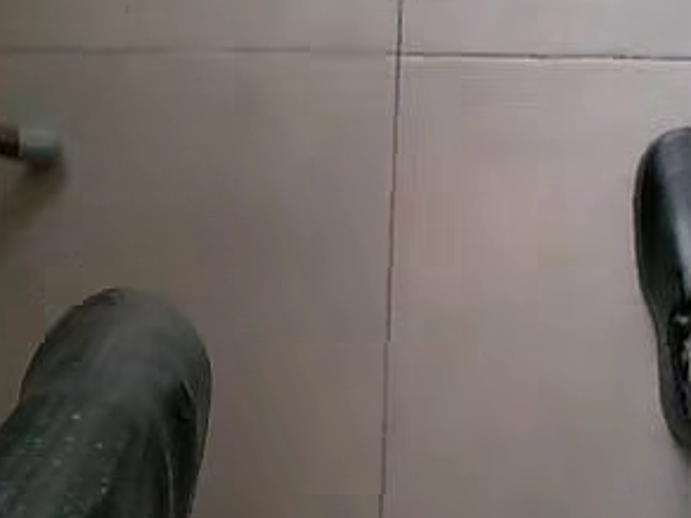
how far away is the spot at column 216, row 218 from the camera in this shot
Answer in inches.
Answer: 27.3
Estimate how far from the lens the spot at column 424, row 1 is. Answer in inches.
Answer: 25.9
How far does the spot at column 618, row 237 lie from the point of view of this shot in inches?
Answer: 25.5
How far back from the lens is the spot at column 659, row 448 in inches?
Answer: 25.6
